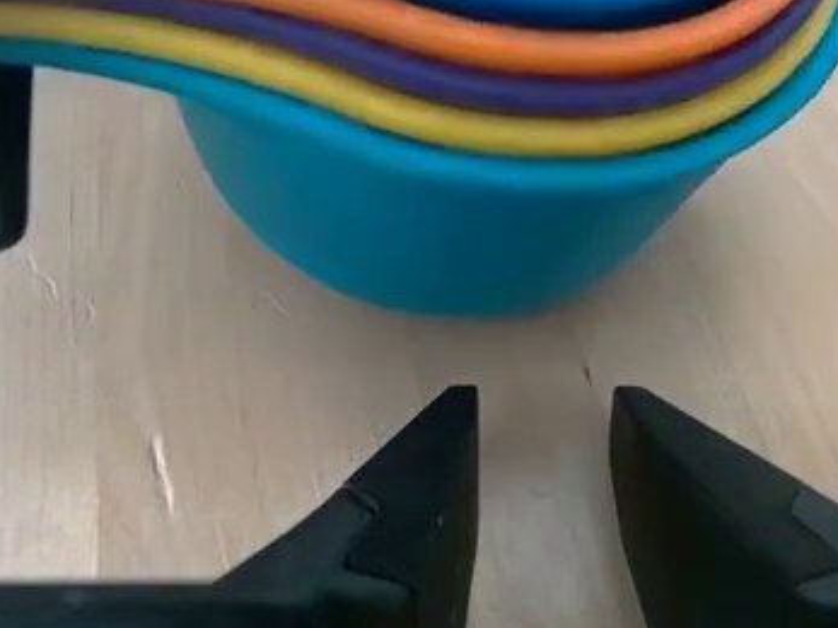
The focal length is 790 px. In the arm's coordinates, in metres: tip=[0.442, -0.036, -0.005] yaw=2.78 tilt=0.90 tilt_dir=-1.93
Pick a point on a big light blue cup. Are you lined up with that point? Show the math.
Big light blue cup: at (433, 204)
Spot straight below the gripper: (551, 446)
Gap right in the picture ~ -0.015 m
Gap up in the picture ~ 0.008 m
Picture right, in the arm's axes = (cos(yaw), sin(yaw)) = (cos(2.78), sin(2.78)) = (-0.935, 0.354)
Picture up, in the arm's axes = (-sin(yaw), cos(yaw)) = (-0.354, -0.935)
Move = gap right * picture right + gap up * picture up = -0.015 * (-0.935, 0.354) + 0.008 * (-0.354, -0.935) = (0.011, -0.013) m
New position = tip + move = (0.442, -0.036) + (0.011, -0.013) = (0.453, -0.049) m
Length of the move = sqrt(0.011**2 + (-0.013)**2) = 0.017 m
Lined up (within 0.02 m)? 0.017 < 0.02, so yes
